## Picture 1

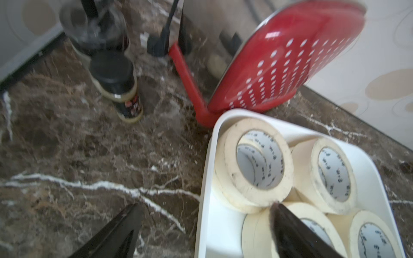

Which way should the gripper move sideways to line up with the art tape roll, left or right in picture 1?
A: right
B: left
A: right
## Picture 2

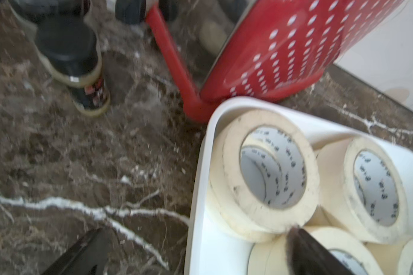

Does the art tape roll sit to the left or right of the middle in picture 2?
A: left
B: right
B: right
